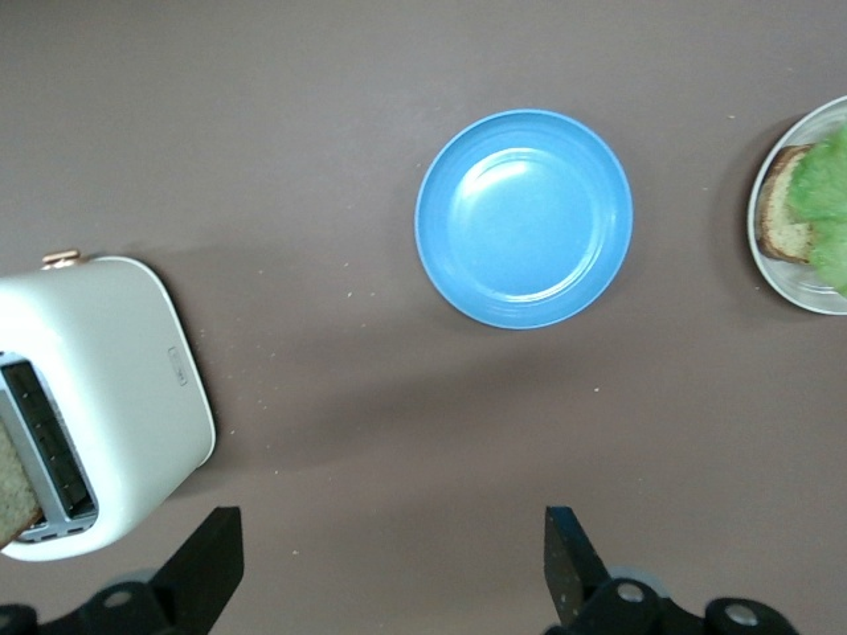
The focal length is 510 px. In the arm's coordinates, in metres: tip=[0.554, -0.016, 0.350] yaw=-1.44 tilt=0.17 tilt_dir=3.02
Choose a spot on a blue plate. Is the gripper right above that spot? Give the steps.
Blue plate: at (524, 212)
Going straight down, the gripper lands at: (432, 297)
Gap right in the image: about 0.089 m
Gap up in the image: about 0.082 m
Image right, in the arm's axes = (cos(yaw), sin(yaw)) = (cos(-1.44), sin(-1.44)) = (0.130, -0.991)
Image up, in the arm's axes = (-sin(yaw), cos(yaw)) = (0.991, 0.130)
Move = gap right * image right + gap up * image up = 0.089 * (0.130, -0.991) + 0.082 * (0.991, 0.130) = (0.093, -0.078) m
New position = tip + move = (0.554, -0.016) + (0.093, -0.078) = (0.647, -0.094) m
Distance to move = sqrt(0.093^2 + (-0.078)^2) = 0.121 m
Lined up (within 0.02 m)? 0.121 >= 0.02, so no
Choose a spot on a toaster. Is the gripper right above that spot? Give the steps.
Toaster: at (107, 416)
Going straight down, the gripper lands at: (432, 297)
Gap right in the image: about -0.243 m
Gap up in the image: about -0.058 m
Image right, in the arm's axes = (cos(yaw), sin(yaw)) = (cos(-1.44), sin(-1.44)) = (0.130, -0.991)
Image up, in the arm's axes = (-sin(yaw), cos(yaw)) = (0.991, 0.130)
Move = gap right * image right + gap up * image up = -0.243 * (0.130, -0.991) + (-0.058) * (0.991, 0.130) = (-0.089, 0.233) m
New position = tip + move = (0.554, -0.016) + (-0.089, 0.233) = (0.465, 0.217) m
Distance to move = sqrt((-0.089)^2 + 0.233^2) = 0.249 m
Lined up (within 0.02 m)? 0.249 >= 0.02, so no
